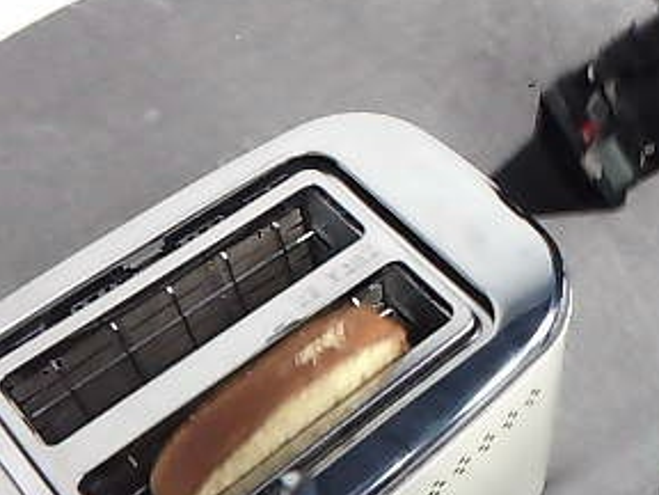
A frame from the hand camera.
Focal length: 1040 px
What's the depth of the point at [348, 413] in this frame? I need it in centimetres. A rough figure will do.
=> approx. 37 centimetres
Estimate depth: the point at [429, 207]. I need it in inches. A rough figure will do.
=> approx. 17 inches
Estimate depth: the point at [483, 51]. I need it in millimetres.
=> approx. 728 millimetres
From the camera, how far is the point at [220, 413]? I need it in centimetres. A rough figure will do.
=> approx. 37 centimetres
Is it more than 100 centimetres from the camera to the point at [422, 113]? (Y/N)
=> N
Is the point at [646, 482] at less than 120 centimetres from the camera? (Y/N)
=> Y
